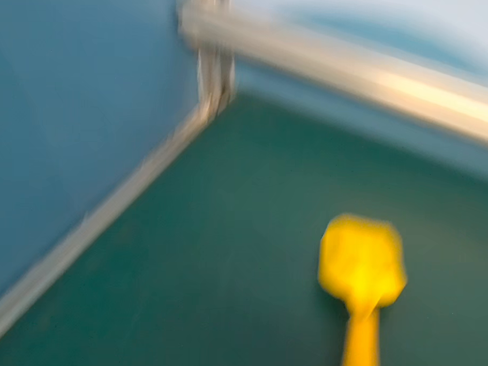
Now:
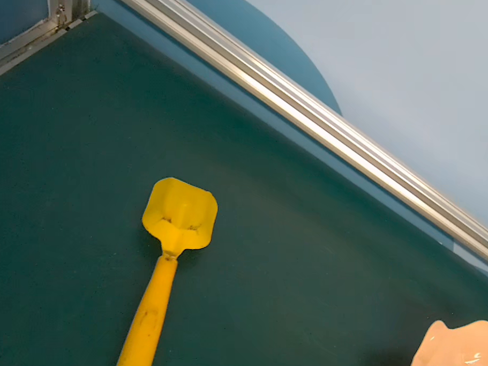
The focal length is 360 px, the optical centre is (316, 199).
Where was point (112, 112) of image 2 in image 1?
[268, 172]
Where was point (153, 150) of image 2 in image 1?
[313, 201]
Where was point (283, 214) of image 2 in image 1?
[472, 248]
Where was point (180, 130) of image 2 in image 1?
[334, 176]
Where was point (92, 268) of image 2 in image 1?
[279, 341]
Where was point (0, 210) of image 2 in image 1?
[185, 287]
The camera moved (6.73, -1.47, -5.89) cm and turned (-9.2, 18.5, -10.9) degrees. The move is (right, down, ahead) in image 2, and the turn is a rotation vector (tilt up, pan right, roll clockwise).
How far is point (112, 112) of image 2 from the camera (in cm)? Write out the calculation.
Same point in image 1: (268, 172)
Lens distortion: small, but non-square pixels can throw off triangulation
Depth ≈ 38.5 cm
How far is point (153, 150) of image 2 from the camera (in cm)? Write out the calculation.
Same point in image 1: (313, 201)
Lens distortion: small
Corrected for the turn = (313, 201) rotated by (9.2, -18.5, 10.9) degrees = (197, 129)
Shift in x = 197 - 153 = 44 px
Pixels from centre = 197 - 316 = -119 px
Depth = (focal length × move right - pixels from centre × move ahead) / shift = (360 × 6.73 - (-119) × (-5.89)) / 44 = (2422.8 - 700.91) / 44 = 1721.89 / 44 = 39.1 cm
